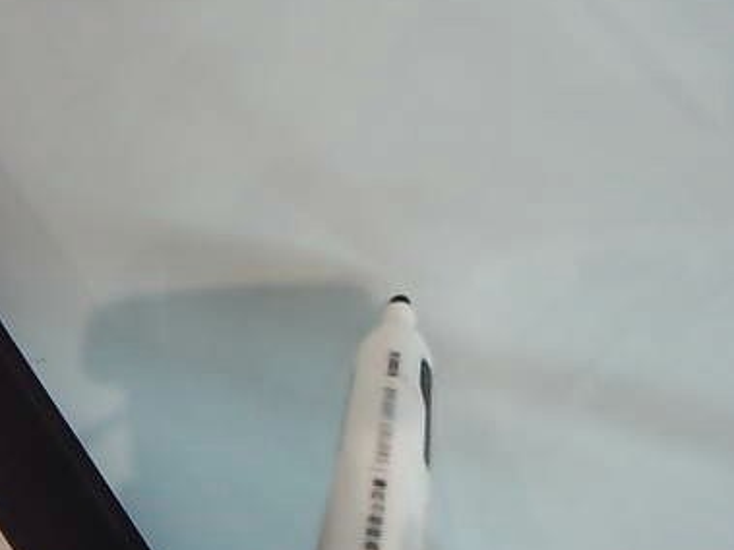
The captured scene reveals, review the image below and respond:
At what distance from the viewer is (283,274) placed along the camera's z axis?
0.22 metres

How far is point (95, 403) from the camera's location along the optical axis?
0.31 m

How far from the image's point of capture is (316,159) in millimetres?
202

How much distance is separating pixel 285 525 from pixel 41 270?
0.12m

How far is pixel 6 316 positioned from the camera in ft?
1.10

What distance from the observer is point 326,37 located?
18.9 centimetres

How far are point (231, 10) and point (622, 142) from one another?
10.1cm

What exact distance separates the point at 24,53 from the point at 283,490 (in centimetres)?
15.1

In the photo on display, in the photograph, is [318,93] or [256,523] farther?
[256,523]

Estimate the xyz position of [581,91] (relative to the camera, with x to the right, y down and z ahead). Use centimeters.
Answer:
(3.8, -3.2, 15.3)

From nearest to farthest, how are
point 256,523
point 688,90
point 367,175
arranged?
point 688,90 → point 367,175 → point 256,523

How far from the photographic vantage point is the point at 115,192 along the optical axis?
262 mm

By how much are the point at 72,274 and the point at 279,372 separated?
0.10 meters

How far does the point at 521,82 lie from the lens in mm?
160

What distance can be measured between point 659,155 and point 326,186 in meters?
0.08

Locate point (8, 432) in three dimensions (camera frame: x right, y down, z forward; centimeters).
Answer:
(-12.5, 5.5, 32.2)

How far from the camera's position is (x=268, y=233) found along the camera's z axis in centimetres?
22.2

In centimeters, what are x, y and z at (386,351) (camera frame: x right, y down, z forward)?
(0.3, 1.3, 15.3)

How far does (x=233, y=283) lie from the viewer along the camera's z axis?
238mm

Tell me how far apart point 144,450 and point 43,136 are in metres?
0.11

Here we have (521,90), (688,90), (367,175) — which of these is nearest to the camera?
(688,90)

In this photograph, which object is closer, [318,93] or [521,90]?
[521,90]
